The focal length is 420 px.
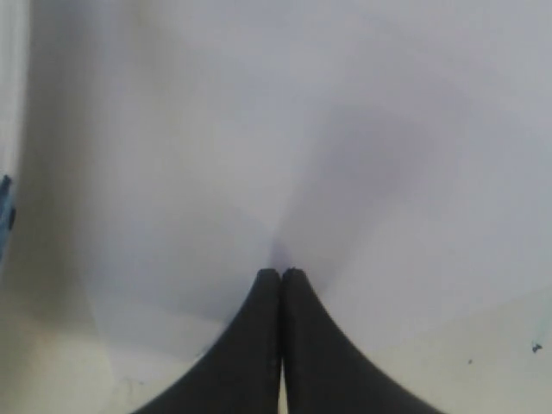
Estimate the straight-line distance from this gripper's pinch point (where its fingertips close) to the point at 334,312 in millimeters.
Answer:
19

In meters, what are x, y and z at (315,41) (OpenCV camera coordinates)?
(0.012, -0.042, 0.122)

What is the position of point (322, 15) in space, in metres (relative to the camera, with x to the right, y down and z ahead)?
(0.014, -0.050, 0.122)

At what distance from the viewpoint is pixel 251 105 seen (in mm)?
121

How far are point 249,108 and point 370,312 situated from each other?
71 mm

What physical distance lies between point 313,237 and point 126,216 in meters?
0.053

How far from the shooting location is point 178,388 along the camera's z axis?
65mm

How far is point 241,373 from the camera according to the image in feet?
0.228

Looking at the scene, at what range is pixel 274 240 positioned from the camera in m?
0.124

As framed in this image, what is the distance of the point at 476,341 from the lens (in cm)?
13.5

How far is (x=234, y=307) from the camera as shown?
123mm

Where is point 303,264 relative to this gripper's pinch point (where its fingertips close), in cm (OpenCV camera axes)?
(0.7, -1.0, 0.5)

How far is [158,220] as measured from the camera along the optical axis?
119 mm

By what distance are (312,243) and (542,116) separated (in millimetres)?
82

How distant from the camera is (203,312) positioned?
0.400 ft

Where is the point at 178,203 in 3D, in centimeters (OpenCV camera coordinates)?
(-2.7, 0.4, 12.0)

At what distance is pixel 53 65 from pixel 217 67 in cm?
4.3

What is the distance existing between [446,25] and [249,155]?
7.0cm

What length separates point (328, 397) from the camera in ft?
0.205

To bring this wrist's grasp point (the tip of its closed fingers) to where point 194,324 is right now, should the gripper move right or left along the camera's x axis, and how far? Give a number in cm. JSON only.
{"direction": "left", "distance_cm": 2.4}

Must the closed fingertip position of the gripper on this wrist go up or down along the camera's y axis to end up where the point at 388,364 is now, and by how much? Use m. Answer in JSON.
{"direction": "down", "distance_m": 0.022}

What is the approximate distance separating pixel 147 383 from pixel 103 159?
0.064 metres
